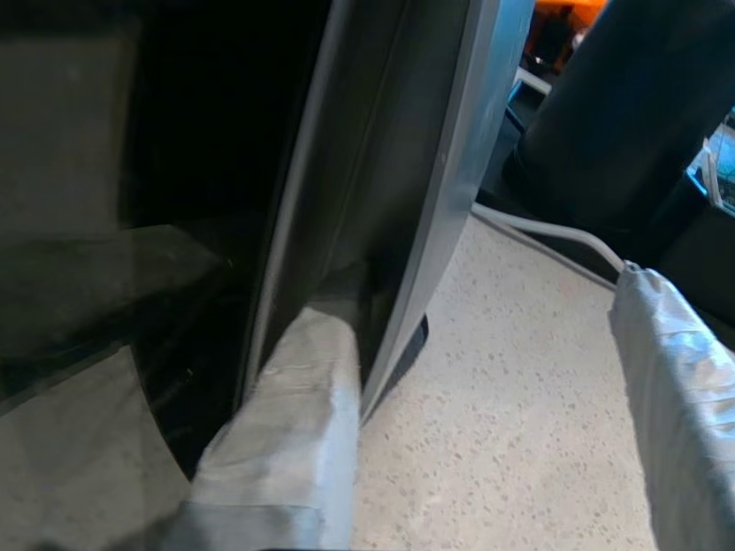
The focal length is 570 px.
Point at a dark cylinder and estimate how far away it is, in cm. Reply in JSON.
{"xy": [669, 58], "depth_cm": 38.1}
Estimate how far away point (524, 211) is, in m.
0.47
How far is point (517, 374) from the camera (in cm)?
36.3
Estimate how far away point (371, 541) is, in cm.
25.6
